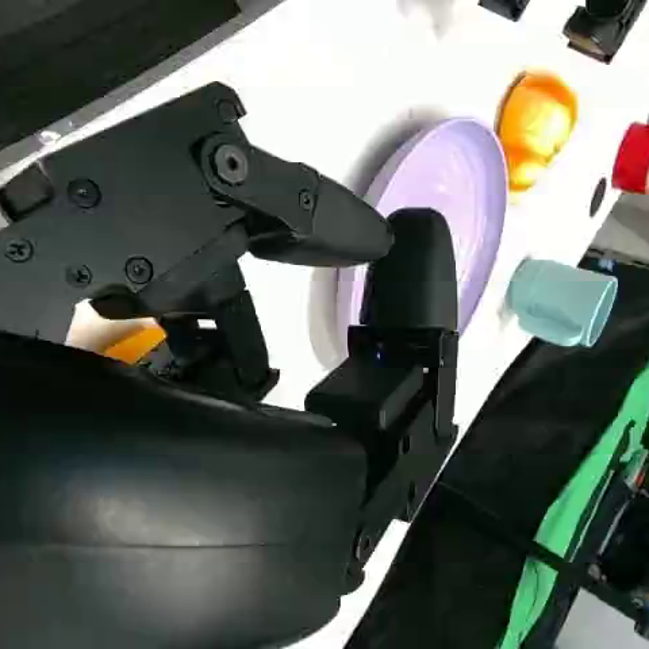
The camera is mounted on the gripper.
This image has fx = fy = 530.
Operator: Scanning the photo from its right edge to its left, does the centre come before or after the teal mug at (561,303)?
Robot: after
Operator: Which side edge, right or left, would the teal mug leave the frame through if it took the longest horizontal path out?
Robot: left
